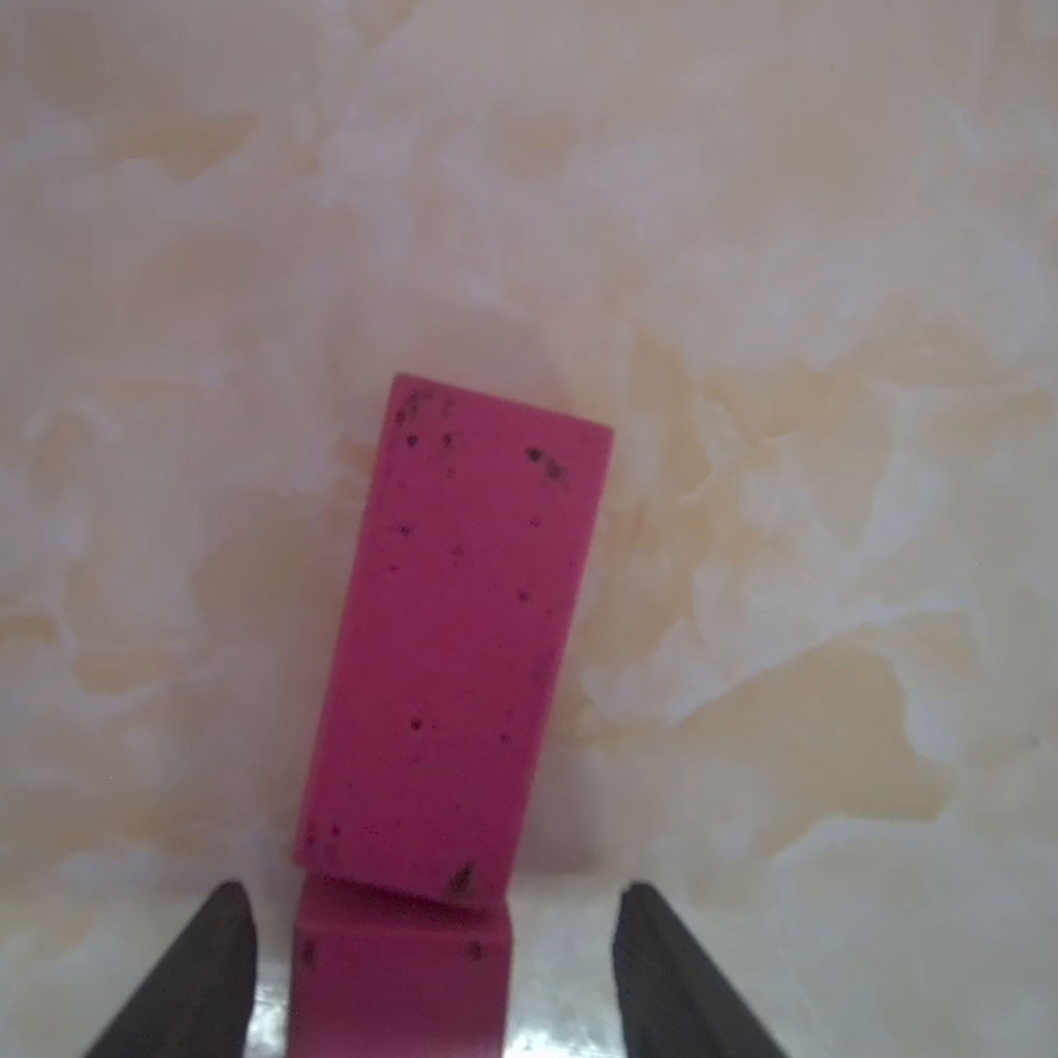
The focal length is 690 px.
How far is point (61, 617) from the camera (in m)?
0.099
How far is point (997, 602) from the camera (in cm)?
10.3
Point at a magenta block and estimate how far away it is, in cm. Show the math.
Location: (396, 1024)
Edges: (289, 1012), (505, 1027)
Size in pixels = sqrt((505 - 289)^2 + (1027 - 1012)^2) = 217 px
True size ≈ 2.5 cm
Distance from the camera = focal length * true size / size in pixels = 690 * 2.5 / 217 = 7.9 cm
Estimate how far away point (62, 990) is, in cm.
10.2
